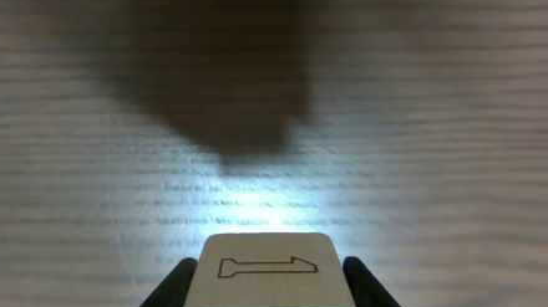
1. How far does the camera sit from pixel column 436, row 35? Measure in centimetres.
11.4
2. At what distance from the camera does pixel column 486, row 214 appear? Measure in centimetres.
14.2
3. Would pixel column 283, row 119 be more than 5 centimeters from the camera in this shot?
Yes
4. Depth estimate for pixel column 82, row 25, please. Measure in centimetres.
10.4
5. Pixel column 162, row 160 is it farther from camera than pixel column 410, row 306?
No
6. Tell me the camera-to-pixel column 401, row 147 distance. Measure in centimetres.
12.8
